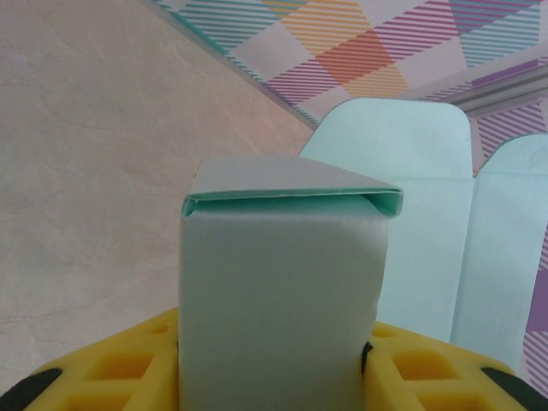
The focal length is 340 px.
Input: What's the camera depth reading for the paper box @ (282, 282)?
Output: 6.5 cm from the camera.
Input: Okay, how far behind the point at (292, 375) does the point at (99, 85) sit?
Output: 22.3 cm.
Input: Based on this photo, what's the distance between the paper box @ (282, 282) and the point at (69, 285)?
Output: My estimate is 23.8 cm.
